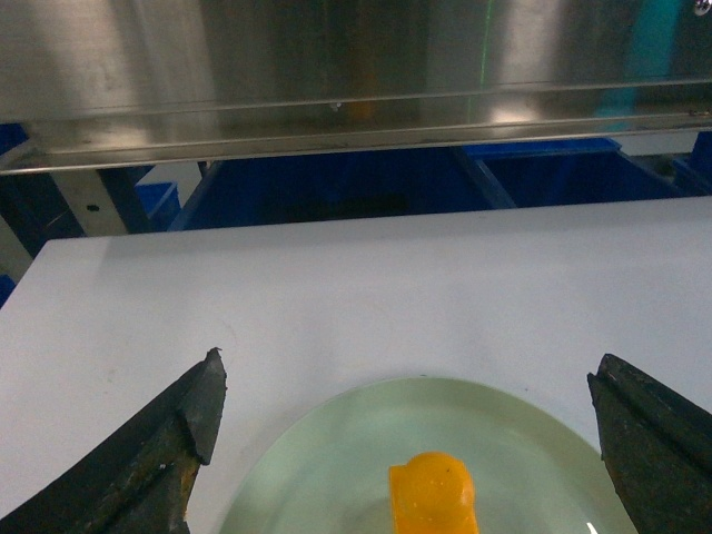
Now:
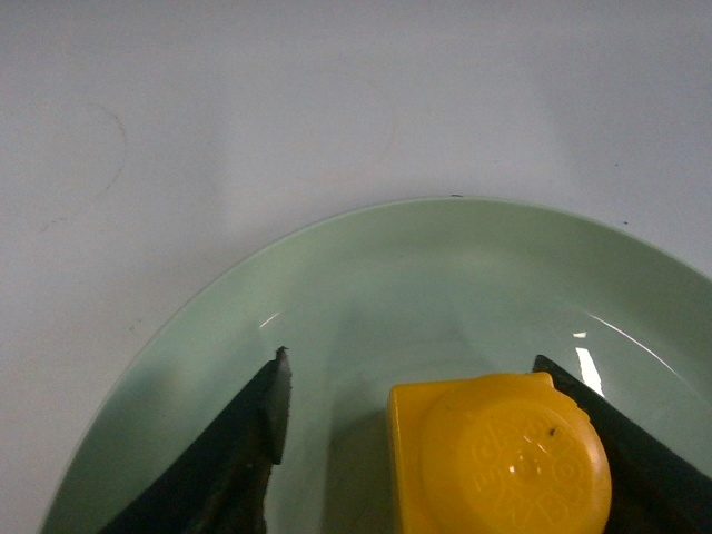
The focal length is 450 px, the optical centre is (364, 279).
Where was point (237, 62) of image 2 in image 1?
[298, 295]
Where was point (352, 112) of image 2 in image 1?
[366, 326]
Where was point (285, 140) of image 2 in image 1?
[326, 342]
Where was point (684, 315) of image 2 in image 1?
[551, 442]
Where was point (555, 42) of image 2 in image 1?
[487, 282]
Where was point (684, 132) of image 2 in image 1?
[564, 336]
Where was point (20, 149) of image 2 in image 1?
[170, 347]
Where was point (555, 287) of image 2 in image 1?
[482, 428]
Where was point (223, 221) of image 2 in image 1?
[291, 391]
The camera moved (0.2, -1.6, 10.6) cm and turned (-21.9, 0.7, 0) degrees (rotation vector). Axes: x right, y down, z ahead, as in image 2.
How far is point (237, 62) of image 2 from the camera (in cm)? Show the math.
In image 1: (298, 295)
Lens distortion: small
With the camera's turn undone = (298, 295) rotated by (21.9, -0.7, 0) degrees = (288, 116)
Parallax in y = 116 - 62 = 54 px
Pixels from centre = 116 - 279 = -163 px
Depth = (focal length × move down - pixels from centre × move ahead) / parallax = (450 × (-1.6) - (-163) × 10.6) / 54 = (-720 - (-1727.8)) / 54 = 1007.8 / 54 = 18.7 cm
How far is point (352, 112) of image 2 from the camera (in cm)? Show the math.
In image 1: (366, 326)
Lens distortion: small
With the camera's turn undone = (366, 326) rotated by (21.9, -0.7, 0) degrees = (360, 150)
Parallax in y = 150 - 112 = 38 px
Pixels from centre = 150 - 279 = -129 px
Depth = (focal length × move down - pixels from centre × move ahead) / parallax = (450 × (-1.6) - (-129) × 10.6) / 38 = (-720 - (-1367.4)) / 38 = 647.4 / 38 = 17.0 cm
